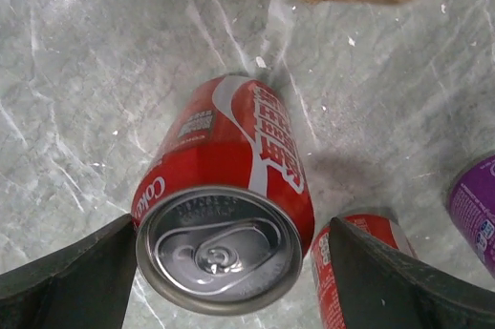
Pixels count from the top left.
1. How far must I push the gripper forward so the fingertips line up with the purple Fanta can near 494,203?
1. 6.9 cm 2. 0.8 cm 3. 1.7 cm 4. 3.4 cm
4
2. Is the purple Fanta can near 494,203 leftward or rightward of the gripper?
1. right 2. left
1
